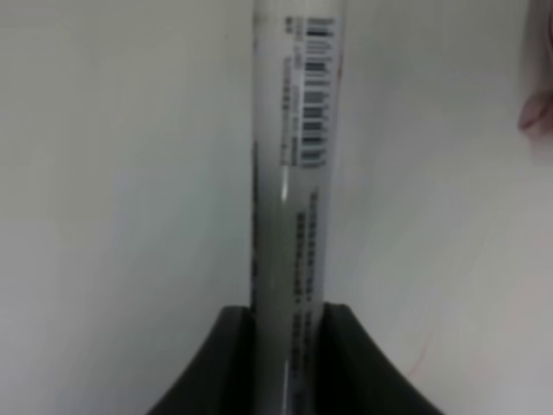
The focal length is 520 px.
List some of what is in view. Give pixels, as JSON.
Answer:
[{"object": "printed barrel", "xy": [295, 173]}]

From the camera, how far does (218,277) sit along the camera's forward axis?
0.24 m

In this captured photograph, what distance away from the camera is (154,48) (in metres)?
0.23

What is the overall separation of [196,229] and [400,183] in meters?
0.10

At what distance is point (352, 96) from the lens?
243 mm

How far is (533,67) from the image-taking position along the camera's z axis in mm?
247

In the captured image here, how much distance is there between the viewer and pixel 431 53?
0.796 feet

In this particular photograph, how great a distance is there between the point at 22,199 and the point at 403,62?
181mm

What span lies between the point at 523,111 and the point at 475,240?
6.5 cm

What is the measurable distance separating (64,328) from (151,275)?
4.7 centimetres

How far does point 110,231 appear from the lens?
0.24 m

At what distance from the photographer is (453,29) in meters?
0.24

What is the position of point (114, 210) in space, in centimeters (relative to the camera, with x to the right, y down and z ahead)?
(-7.3, 0.1, 23.5)

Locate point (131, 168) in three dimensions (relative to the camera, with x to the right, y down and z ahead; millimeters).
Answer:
(-65, -18, 234)

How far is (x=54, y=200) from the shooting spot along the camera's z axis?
233mm
